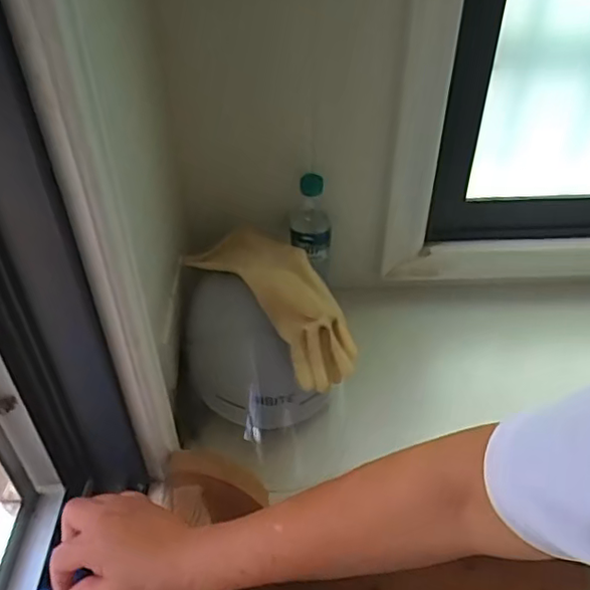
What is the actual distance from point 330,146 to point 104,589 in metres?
1.009

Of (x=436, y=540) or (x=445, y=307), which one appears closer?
(x=436, y=540)

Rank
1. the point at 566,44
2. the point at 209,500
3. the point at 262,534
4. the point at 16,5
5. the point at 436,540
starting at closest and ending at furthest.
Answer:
the point at 16,5 < the point at 436,540 < the point at 262,534 < the point at 209,500 < the point at 566,44

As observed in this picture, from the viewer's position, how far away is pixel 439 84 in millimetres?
1052

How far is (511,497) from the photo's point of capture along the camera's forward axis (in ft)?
1.108

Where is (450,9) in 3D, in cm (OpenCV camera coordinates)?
(20.5, -37.6, 79.5)

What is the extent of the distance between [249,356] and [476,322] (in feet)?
1.311

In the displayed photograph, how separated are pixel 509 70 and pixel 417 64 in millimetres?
212

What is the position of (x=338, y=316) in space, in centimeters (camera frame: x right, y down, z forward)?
(5.2, 2.6, 72.6)

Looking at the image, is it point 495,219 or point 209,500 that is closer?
point 209,500

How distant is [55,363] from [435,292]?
64.9 cm

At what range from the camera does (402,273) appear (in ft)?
3.071

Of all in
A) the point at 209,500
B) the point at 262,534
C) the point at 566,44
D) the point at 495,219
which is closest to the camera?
the point at 262,534

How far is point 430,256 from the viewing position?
0.911 meters

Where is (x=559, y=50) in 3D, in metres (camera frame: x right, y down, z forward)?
(0.355, -0.328, 0.813)

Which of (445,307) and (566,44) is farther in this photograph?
(445,307)

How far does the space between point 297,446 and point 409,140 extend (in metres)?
0.726

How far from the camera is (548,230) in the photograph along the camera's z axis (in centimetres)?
92.9

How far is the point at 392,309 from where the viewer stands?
0.949 m

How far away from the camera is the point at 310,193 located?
2.736 feet

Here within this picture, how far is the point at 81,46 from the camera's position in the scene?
1.252 ft

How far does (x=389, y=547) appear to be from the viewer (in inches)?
15.84

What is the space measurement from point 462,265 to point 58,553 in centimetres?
67.9
